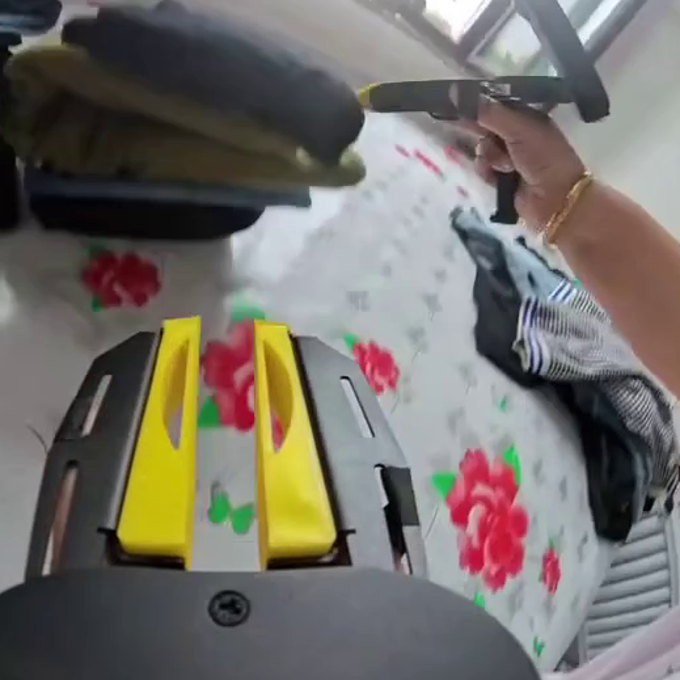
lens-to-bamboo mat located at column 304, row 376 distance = not in view
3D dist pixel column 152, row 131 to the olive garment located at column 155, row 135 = 4 mm
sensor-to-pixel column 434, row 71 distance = 1708 mm
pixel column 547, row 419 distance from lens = 800 mm
